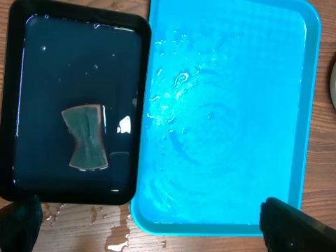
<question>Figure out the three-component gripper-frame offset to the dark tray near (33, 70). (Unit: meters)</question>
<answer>0.172 left / 0.002 up / 0.258 forward</answer>
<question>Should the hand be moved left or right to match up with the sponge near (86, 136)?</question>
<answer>left</answer>
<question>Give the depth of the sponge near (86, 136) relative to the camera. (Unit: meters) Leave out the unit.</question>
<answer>0.322</answer>
